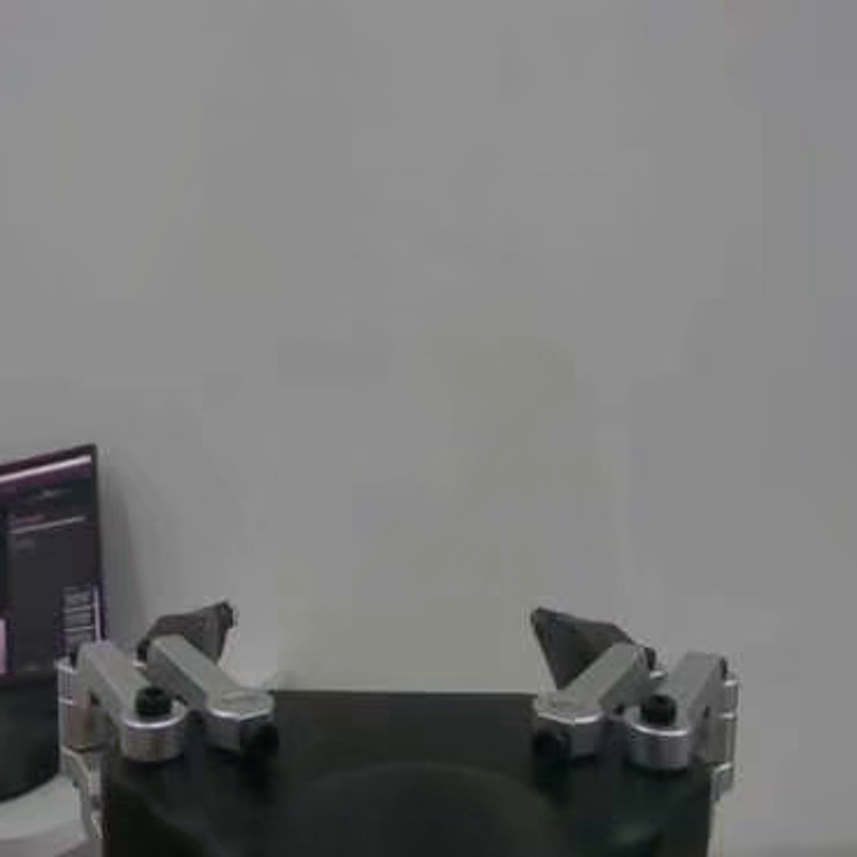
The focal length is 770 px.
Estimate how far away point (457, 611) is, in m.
0.72
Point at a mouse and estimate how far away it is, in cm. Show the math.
Pixel: (8, 758)
Opposite edges: (2, 729), (6, 799)
Size in the image = sqrt((6 - 2)^2 + (799 - 729)^2) = 70 px
Physical size ≈ 4.8 cm
Depth = focal length * physical size / size in the image = 770 * 4.8 / 70 = 52.8 cm
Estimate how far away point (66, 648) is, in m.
0.79
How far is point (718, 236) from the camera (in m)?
0.67
